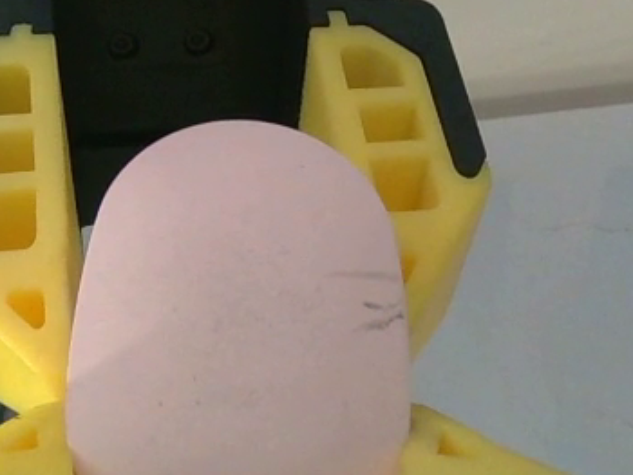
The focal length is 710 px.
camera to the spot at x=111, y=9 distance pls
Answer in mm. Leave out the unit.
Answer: 136
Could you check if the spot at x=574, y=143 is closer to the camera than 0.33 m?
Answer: no
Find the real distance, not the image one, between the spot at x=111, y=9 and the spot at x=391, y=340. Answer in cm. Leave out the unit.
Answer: 9.0
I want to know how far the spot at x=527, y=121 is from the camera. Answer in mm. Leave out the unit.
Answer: 723
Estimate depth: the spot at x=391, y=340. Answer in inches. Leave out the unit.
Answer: 3.5
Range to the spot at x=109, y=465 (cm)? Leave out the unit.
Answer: 7.5
